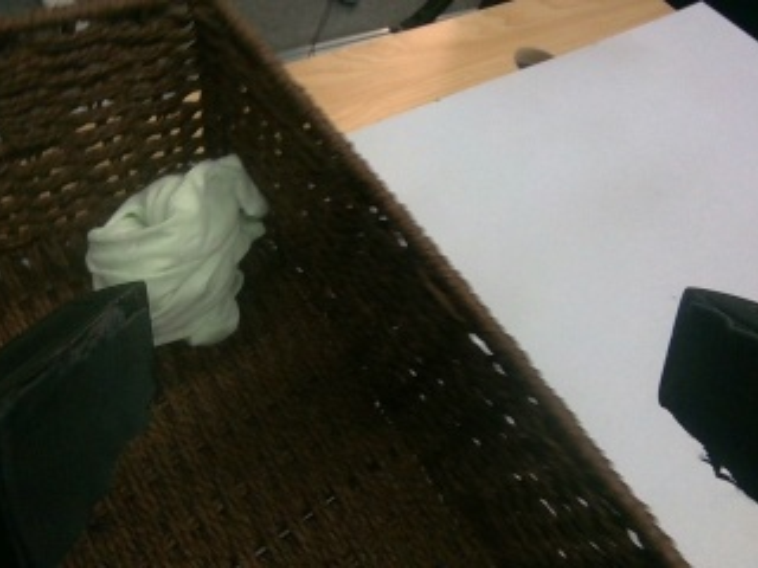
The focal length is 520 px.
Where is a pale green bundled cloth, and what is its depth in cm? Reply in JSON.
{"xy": [174, 242], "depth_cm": 19.8}
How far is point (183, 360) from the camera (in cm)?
24.3
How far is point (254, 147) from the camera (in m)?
0.228
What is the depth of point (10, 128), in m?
0.206
